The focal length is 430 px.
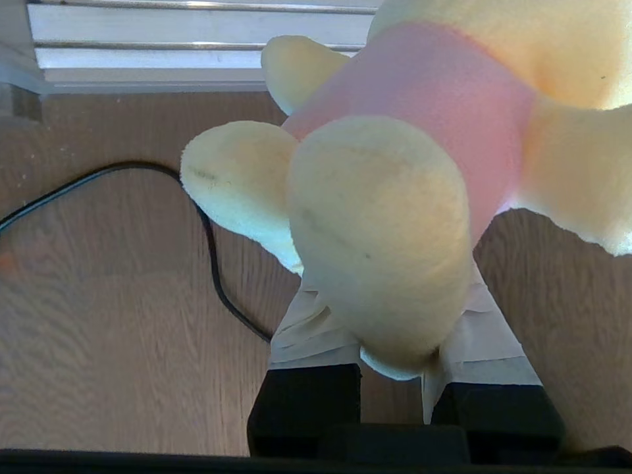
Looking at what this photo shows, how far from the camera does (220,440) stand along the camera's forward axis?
60.8cm

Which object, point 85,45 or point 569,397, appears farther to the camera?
point 569,397

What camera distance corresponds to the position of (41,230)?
0.545 m

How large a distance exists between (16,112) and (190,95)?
0.183 m

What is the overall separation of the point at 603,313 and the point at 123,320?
71.9 centimetres

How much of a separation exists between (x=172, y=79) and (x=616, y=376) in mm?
800

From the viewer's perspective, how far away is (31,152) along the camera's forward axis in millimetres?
533

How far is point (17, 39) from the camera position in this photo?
0.436 metres

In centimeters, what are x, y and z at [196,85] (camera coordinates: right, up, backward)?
(-14.3, 18.3, -52.9)

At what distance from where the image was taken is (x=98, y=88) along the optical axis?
1.704 ft

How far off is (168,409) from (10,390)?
0.192 meters

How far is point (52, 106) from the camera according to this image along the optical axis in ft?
1.739

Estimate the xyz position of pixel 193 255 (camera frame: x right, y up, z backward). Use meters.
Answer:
(-0.157, -0.024, -0.568)

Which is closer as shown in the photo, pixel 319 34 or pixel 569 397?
pixel 319 34

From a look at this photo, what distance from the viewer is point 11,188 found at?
1.756ft

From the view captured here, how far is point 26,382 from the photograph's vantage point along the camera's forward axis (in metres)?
0.566

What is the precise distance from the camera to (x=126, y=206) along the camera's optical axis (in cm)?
55.3

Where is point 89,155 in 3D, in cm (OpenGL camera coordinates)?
(-27.4, 10.0, -54.1)

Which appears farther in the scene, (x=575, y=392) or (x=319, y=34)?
(x=575, y=392)

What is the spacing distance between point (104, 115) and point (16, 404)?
383 millimetres

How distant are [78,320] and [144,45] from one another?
345 mm
